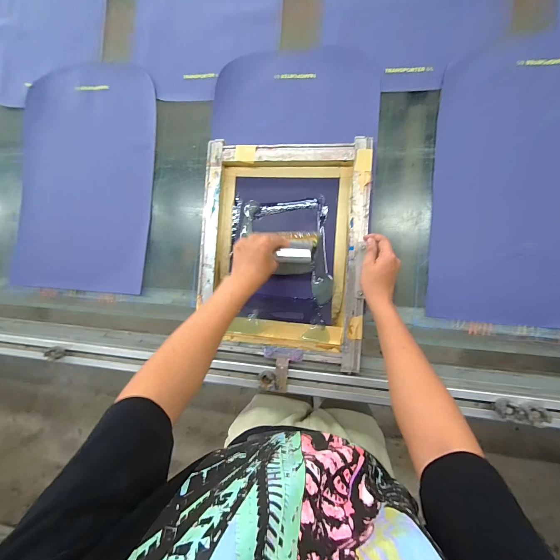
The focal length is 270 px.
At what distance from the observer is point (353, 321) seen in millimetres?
582

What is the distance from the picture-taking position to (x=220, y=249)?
0.653 meters

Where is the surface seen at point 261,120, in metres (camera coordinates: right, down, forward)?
(-0.047, -0.395, 0.672)

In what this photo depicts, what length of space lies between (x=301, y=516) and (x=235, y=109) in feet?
2.513

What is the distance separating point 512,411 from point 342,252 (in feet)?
1.442

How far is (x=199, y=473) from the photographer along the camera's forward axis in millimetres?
302

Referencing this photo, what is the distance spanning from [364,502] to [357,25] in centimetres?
90.0

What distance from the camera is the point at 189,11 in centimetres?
69.4

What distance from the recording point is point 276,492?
25.7cm

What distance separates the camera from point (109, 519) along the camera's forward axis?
0.199 m

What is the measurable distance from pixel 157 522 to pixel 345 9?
3.113 feet

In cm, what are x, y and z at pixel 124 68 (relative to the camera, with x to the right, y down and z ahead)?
(-40.9, -55.9, 71.6)

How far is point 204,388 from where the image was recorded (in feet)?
4.970

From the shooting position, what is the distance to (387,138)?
61.7cm

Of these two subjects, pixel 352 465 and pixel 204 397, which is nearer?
pixel 352 465

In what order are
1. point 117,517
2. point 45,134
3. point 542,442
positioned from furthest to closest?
point 542,442, point 45,134, point 117,517

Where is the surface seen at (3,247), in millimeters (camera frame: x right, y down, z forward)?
(-844, -99, 830)

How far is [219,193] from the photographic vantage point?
642 millimetres

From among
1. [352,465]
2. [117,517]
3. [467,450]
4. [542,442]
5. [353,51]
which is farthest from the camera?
[542,442]

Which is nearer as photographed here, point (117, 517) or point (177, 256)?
point (117, 517)

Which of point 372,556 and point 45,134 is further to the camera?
point 45,134

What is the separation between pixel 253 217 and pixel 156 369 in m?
0.410

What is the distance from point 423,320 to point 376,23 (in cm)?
67.5
